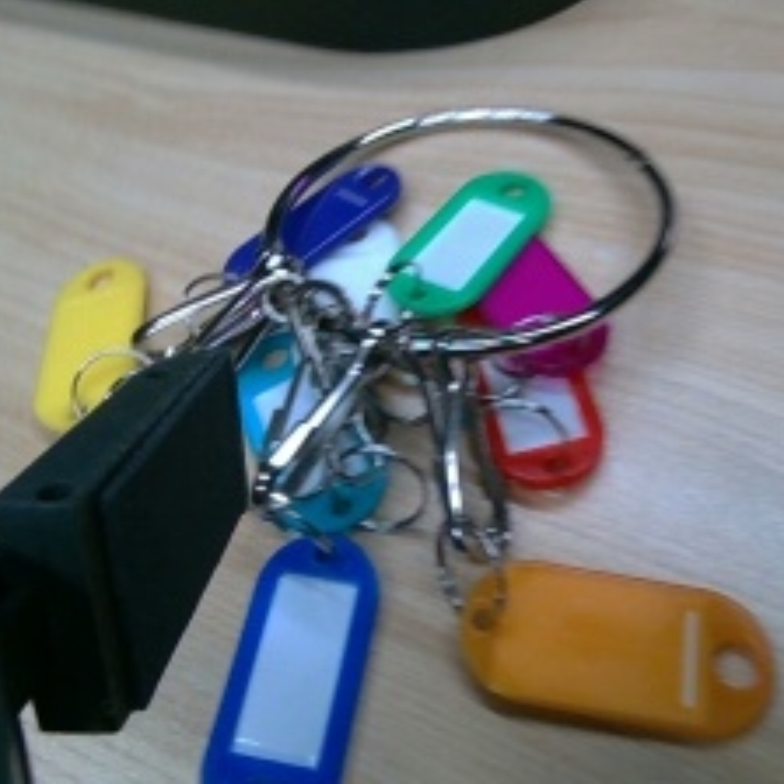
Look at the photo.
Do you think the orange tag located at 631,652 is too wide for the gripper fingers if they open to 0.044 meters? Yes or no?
No
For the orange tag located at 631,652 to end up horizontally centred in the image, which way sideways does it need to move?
left
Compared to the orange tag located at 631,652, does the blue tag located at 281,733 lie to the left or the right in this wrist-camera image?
left
